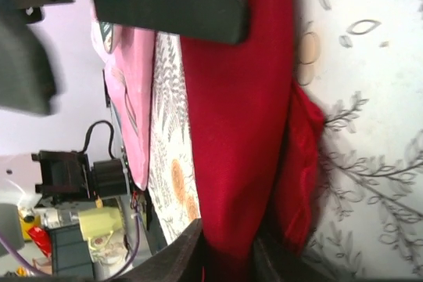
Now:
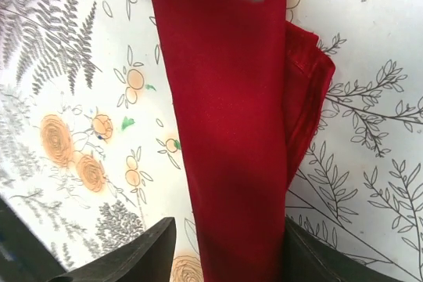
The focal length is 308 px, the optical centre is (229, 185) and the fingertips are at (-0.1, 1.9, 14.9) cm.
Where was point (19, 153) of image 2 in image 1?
[164, 186]
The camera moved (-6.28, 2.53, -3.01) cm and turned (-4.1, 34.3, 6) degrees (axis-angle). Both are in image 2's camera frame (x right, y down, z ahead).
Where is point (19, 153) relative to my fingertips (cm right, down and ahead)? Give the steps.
Match in image 1: (164, 186)
Lens distortion: small
Corrected for the turn = (164, 186) rotated by (4.1, -34.3, -6) degrees = (-93, 181)
Disparity in x = -93 − 19 = -112 px
Pixels from centre = -93 − 229 = -322 px
Depth = (focal length × move right − pixels from centre × move ahead) / disparity = (308 × (-6.28) − (-322) × (-3.01)) / (-112) = (-1934.24 − 969.22) / (-112) = -2903.46 / (-112) = 25.9 cm
Right of the camera = (x − centre x) × depth / focal length = (19 − 229) × 25.9 / 308 = -17.7 cm
Down from the camera = (y − centre y) × depth / focal length = (153 − 185) × 25.9 / 308 = -2.7 cm
Offset = (right, down, depth) − fingertips = (-17.7, -2.7, 25.9) − (-0.1, 1.9, 14.9) = (-17.6, -4.6, 11.0) cm
Between the fingers? no
